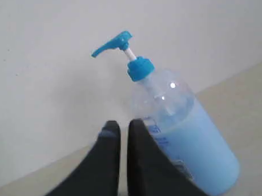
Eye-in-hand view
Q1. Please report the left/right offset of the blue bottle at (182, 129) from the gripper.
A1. 0.073 m to the right to line up with the blue bottle at (182, 129).

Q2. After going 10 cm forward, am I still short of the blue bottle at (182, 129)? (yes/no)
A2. Yes.

